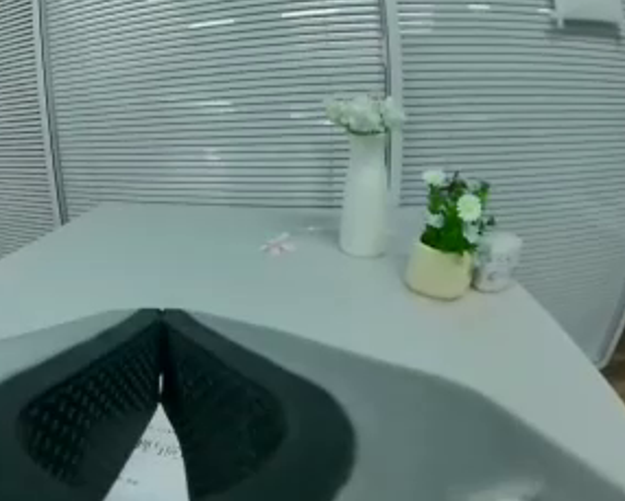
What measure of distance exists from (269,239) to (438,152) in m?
0.56

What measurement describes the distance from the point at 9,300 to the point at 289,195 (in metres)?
0.77

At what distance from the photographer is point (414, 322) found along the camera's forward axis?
532 mm

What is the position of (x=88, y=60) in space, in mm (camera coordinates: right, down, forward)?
(-667, -578, 740)

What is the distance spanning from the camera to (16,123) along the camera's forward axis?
0.79m

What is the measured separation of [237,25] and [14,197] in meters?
1.08

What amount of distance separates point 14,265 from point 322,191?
82.9 cm

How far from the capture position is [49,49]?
0.70 meters

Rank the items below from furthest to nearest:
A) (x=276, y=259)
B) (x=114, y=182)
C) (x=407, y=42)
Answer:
1. (x=114, y=182)
2. (x=407, y=42)
3. (x=276, y=259)

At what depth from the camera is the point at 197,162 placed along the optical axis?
3.043ft

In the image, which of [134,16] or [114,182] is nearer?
[134,16]

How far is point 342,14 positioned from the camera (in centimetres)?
79.4

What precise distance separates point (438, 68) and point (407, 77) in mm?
95

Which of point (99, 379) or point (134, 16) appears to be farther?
point (134, 16)

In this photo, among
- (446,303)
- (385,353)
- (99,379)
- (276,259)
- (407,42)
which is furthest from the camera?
(407,42)

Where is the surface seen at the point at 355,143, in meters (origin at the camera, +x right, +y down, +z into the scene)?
(0.088, -0.197, 0.642)

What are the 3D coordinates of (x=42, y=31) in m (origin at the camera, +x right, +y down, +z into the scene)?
(-0.842, -0.693, 0.657)

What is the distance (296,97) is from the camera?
878 mm

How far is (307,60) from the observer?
0.84 metres

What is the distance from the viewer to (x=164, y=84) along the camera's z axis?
0.81m

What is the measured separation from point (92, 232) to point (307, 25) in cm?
81.6

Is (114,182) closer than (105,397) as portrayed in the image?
No

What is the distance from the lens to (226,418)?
8.2 cm
